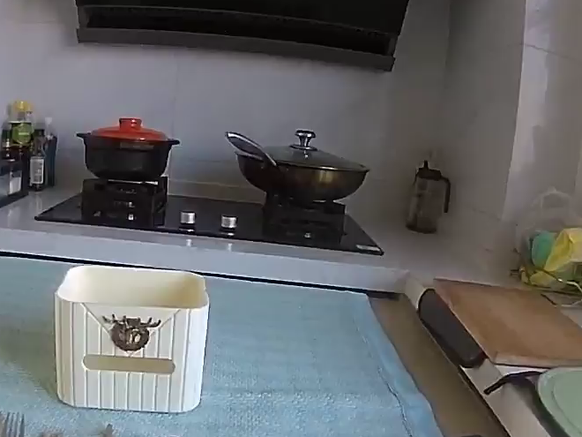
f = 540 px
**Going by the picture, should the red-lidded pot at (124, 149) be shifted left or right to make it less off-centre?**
Right.

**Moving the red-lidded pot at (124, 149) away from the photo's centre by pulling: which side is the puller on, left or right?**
Left.

